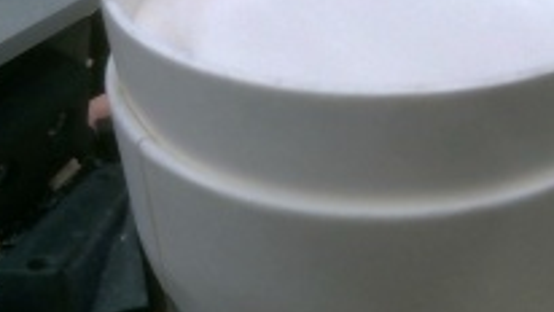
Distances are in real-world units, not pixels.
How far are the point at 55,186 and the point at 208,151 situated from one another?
96 mm

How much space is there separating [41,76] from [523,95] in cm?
10.3

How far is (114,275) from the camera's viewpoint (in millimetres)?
74

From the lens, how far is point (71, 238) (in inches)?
2.83

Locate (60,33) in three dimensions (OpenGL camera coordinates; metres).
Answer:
(-0.045, 0.025, -0.123)

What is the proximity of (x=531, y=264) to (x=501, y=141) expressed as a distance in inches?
0.60

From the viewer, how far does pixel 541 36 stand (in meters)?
0.058

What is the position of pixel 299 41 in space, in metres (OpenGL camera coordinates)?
(0.002, 0.012, -0.060)

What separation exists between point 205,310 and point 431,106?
0.034 m

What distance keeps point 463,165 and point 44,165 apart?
10.6 centimetres

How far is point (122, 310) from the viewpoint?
0.070 m

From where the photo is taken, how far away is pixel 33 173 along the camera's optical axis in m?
0.127

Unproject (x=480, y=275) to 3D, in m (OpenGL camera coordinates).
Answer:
(0.019, -0.011, -0.053)

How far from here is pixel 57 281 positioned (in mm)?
65

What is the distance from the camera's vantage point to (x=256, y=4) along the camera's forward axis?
6.6cm

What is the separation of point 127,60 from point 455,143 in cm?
3.0

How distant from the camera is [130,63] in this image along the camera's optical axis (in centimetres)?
5.5

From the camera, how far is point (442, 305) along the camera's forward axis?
5.4 centimetres
